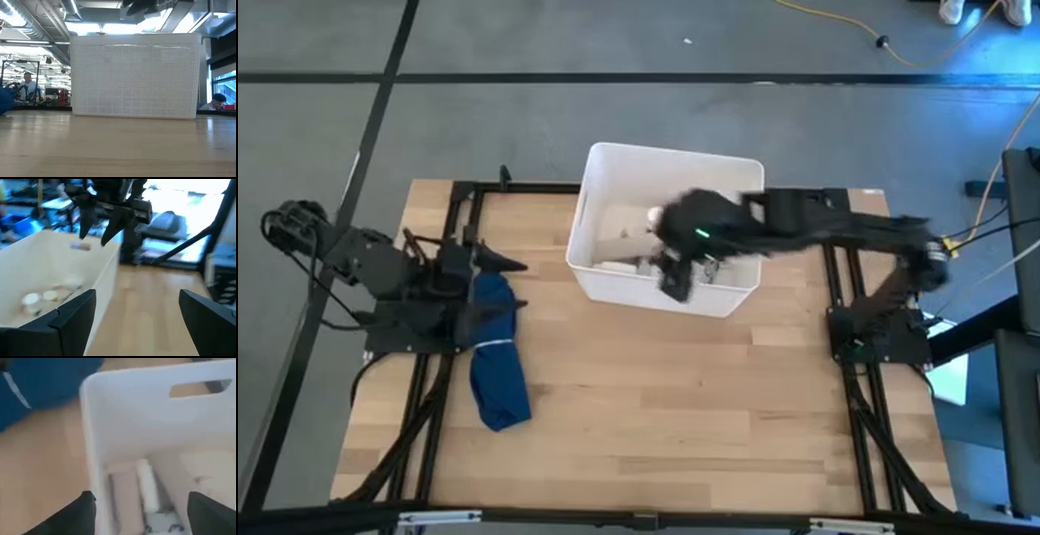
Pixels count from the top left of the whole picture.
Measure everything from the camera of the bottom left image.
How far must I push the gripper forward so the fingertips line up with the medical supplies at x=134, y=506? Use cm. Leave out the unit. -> 22.7
